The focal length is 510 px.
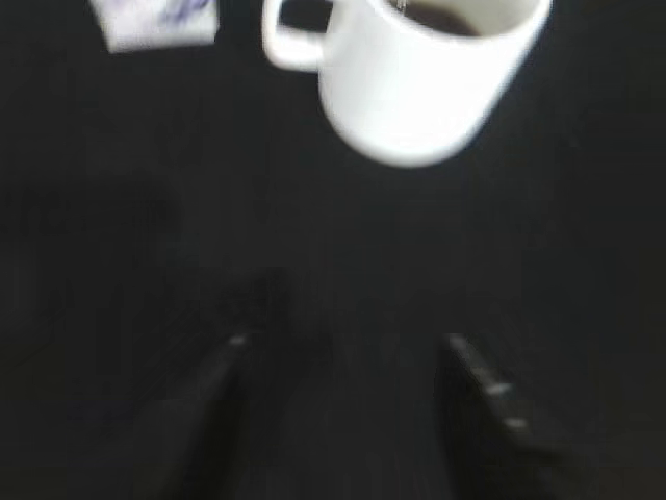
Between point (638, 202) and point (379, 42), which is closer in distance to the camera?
point (379, 42)

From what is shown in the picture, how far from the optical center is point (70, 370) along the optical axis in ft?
0.708

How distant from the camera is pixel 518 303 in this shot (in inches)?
9.86

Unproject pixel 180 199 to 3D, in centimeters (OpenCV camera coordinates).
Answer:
(-7.2, -1.6, 24.4)

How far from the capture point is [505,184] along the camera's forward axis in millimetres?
269

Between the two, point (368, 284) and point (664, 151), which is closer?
point (368, 284)

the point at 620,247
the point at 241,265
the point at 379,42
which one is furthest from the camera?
the point at 620,247

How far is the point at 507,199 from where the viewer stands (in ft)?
0.875

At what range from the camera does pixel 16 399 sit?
0.210 m

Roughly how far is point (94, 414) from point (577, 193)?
0.254 metres

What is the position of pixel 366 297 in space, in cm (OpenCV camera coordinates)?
(1.6, 3.0, 24.1)

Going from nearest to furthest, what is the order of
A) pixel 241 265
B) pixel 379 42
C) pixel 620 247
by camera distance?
pixel 379 42, pixel 241 265, pixel 620 247

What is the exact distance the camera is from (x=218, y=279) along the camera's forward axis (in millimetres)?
235

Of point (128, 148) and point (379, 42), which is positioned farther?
point (128, 148)

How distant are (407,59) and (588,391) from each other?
0.568ft

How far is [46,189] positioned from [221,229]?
81mm

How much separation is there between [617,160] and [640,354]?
10.4 cm

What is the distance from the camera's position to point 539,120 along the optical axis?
285mm

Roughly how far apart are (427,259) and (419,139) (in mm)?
59

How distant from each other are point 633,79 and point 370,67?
0.179 metres

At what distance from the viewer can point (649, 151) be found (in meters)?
0.288

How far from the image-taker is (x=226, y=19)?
278 millimetres

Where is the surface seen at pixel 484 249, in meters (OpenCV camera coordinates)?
(0.076, 0.008, 0.256)
